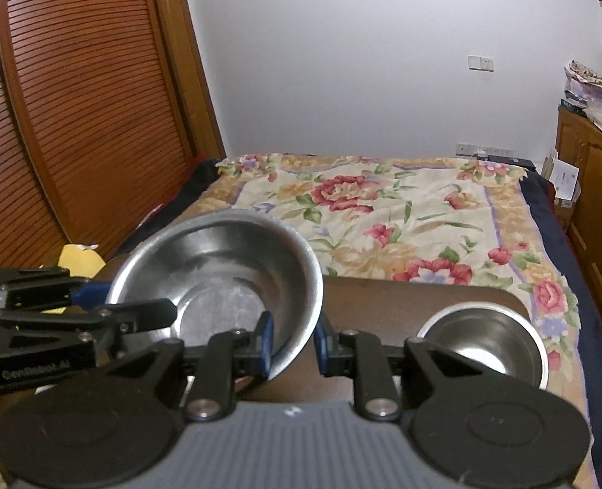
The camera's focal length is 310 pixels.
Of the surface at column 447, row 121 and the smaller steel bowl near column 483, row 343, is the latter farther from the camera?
no
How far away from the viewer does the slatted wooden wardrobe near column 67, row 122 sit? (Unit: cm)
Close to 68.9 centimeters.
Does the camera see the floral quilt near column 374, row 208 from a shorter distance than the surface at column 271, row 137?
yes
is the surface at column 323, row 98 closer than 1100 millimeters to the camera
no
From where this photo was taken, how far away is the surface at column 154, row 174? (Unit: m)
Looks like 1.108 meters.
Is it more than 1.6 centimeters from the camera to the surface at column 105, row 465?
yes
